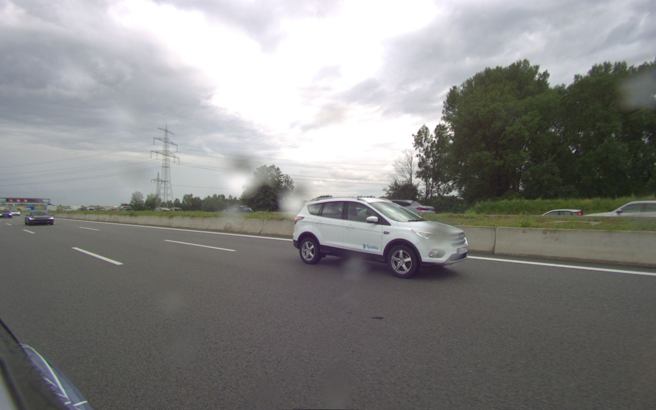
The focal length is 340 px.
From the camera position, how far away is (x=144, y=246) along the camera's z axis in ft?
43.9

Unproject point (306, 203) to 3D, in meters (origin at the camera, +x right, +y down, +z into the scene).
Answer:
(-0.47, -0.02, 9.64)

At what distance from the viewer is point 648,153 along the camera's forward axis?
56.2 metres

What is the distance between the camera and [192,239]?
53.7ft

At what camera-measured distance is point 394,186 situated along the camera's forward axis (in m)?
70.3

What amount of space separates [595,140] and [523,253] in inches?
2540

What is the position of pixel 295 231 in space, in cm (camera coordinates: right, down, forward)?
(-74, 72, 907)

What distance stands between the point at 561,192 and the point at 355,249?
215ft

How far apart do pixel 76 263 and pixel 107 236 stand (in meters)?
10.4

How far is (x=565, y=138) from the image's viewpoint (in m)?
72.3

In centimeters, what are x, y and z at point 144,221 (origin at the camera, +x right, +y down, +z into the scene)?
(-1642, 161, 3139)

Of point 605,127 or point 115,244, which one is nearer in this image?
point 115,244

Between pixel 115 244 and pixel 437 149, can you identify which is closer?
pixel 115 244

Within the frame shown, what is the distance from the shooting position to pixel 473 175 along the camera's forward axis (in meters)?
69.4

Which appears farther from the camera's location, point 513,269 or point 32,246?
point 32,246

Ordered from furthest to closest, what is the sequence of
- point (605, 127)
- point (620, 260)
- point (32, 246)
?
point (605, 127) > point (32, 246) > point (620, 260)

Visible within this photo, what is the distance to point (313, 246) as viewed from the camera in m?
8.70

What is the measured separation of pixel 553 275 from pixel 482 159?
6251 centimetres

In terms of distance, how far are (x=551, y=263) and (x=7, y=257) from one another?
15.9 meters

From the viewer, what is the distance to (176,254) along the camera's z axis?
1105cm

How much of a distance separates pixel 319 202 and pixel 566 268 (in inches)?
253

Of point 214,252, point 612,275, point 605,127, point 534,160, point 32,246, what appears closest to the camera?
point 612,275

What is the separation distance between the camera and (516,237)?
9988mm
